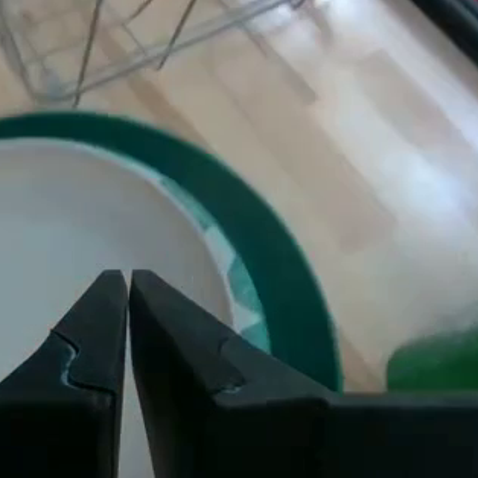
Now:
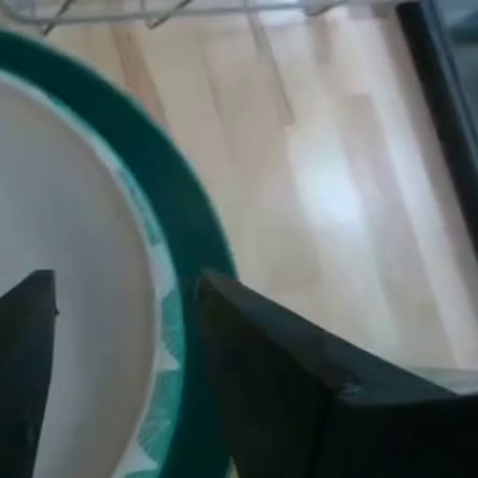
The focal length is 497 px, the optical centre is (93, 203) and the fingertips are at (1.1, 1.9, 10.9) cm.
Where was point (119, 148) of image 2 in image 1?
[157, 165]
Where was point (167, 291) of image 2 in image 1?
[230, 262]
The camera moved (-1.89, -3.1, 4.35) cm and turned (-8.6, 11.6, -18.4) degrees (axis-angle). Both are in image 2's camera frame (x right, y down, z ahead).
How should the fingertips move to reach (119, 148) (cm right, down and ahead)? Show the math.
In image 1: (157, 165)
Lens distortion: small
Without the rotation = (157, 165) rotated by (8.6, -11.6, 18.4) degrees = (79, 97)
Shift in y = 97 - 148 = -51 px
Pixels from centre = 97 - 203 = -106 px
Depth = (focal length * move down - pixels from centre * move ahead) / shift = (497 * (-3.1) - (-106) * 4.35) / (-51) = (-1540.7 - (-461.1)) / (-51) = -1079.6 / (-51) = 21.2 cm
Right of the camera = (x - centre x) * depth / focal length = (119 - 93) * 21.2 / 497 = 1.1 cm
Down from the camera = (y - centre y) * depth / focal length = (148 - 203) * 21.2 / 497 = -2.3 cm
From the fingertips = (right, down, depth) - fingertips = (1.1, -2.3, 21.2) - (1.1, 1.9, 10.9) = (0.0, -4.2, 10.3) cm
Between the fingers? no
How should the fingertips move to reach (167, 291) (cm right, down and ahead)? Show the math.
In image 1: (230, 262)
Lens distortion: small
Without the rotation = (230, 262) rotated by (8.6, -11.6, 18.4) degrees = (114, 210)
Shift in y = 210 - 291 = -81 px
Pixels from centre = 210 - 203 = 7 px
Depth = (focal length * move down - pixels from centre * move ahead) / shift = (497 * (-3.1) - 7 * 4.35) / (-81) = (-1540.7 - 30.45) / (-81) = -1571.15 / (-81) = 19.4 cm
Right of the camera = (x - centre x) * depth / focal length = (167 - 93) * 19.4 / 497 = 2.9 cm
Down from the camera = (y - centre y) * depth / focal length = (291 - 203) * 19.4 / 497 = 3.4 cm
From the fingertips = (right, down, depth) - fingertips = (2.9, 3.4, 19.4) - (1.1, 1.9, 10.9) = (1.8, 1.5, 8.5) cm
Between the fingers? no
